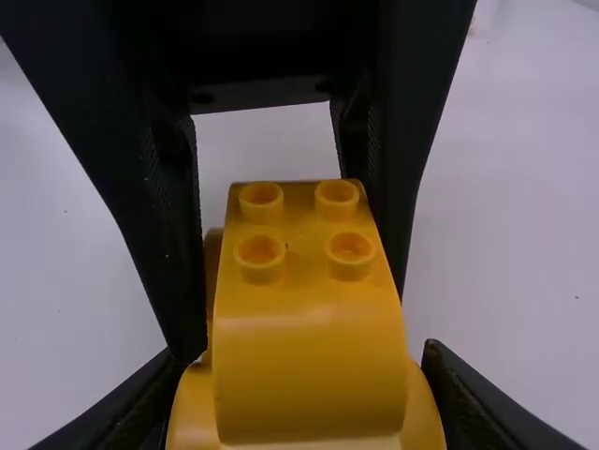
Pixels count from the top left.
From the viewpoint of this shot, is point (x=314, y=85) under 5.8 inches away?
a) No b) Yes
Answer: b
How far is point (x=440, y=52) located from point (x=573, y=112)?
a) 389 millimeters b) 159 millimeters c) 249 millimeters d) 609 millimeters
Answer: c
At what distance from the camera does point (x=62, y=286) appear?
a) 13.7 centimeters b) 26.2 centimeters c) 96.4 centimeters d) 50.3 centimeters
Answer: a
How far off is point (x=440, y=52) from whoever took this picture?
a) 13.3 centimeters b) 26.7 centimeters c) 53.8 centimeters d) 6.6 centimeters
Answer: d
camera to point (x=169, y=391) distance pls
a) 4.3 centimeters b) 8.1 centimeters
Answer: b
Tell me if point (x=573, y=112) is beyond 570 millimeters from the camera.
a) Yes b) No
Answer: b
